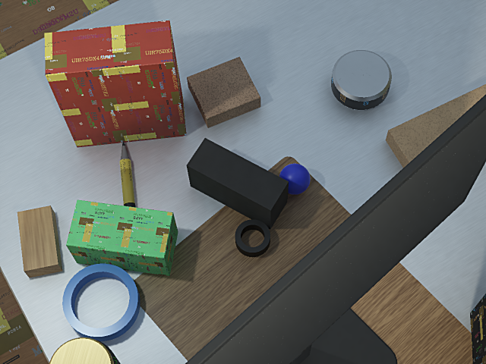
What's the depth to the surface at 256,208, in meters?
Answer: 1.171
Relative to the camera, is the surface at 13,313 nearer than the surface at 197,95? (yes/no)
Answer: No
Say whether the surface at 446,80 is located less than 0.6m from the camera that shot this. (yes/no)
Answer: No
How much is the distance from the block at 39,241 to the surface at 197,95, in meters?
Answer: 0.301
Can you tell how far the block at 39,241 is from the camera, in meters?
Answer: 1.184
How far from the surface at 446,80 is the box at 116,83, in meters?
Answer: 0.492
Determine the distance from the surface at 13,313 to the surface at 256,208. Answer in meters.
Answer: 1.064
